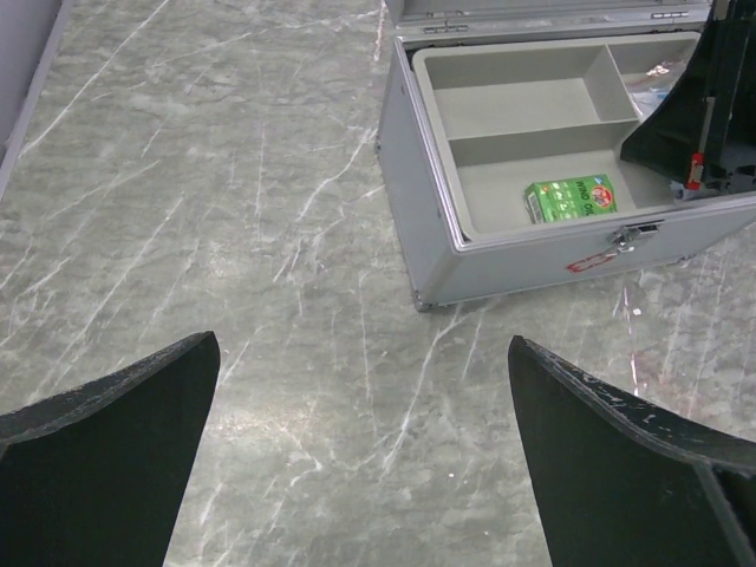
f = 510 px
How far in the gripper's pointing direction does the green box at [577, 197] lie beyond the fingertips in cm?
around 18.5 centimetres

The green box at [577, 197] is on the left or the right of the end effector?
right

